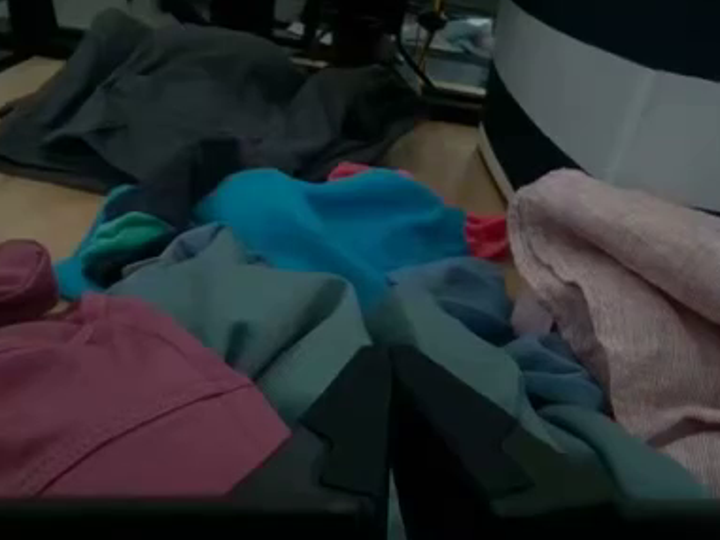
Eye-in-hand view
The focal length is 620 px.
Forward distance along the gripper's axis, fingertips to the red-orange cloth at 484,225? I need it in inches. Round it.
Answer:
14
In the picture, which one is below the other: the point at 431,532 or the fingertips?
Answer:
the point at 431,532
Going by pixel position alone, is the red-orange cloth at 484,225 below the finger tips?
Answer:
no
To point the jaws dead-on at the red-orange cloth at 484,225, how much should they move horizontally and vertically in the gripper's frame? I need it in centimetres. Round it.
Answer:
right by 11, down by 8
